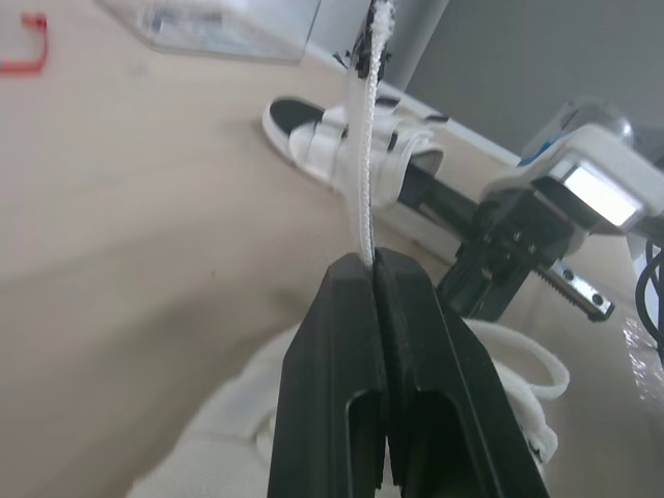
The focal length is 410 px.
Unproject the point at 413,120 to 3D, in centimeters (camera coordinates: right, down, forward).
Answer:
(7.0, -11.3, 36.3)

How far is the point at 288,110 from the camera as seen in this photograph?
37.5cm

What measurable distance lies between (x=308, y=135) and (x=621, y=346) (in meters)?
0.31

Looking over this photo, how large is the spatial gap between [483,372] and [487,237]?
0.18 metres

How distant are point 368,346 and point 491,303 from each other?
0.18m

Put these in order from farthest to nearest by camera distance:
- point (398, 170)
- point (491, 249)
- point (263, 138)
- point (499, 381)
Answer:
point (263, 138)
point (398, 170)
point (491, 249)
point (499, 381)

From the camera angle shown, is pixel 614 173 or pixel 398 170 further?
pixel 398 170

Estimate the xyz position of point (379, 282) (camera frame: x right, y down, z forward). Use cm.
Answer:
(0.8, 0.7, 7.7)

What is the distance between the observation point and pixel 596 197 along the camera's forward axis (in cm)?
17.9

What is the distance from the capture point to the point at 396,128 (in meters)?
0.33

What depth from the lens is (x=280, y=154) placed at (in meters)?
0.39

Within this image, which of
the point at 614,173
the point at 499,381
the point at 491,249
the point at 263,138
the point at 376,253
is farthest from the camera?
the point at 263,138

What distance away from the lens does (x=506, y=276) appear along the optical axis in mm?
228

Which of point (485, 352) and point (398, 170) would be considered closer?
point (485, 352)

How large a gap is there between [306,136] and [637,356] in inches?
12.91

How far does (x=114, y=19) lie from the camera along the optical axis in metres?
0.49

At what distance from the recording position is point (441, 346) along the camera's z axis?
0.205ft

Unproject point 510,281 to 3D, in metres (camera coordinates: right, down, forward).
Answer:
(0.099, 0.019, 0.229)

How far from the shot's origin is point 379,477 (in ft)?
0.21

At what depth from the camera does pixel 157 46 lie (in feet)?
1.50

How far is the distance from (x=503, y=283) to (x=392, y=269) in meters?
0.17

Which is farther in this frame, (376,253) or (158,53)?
(158,53)

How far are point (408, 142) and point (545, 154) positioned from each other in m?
0.14
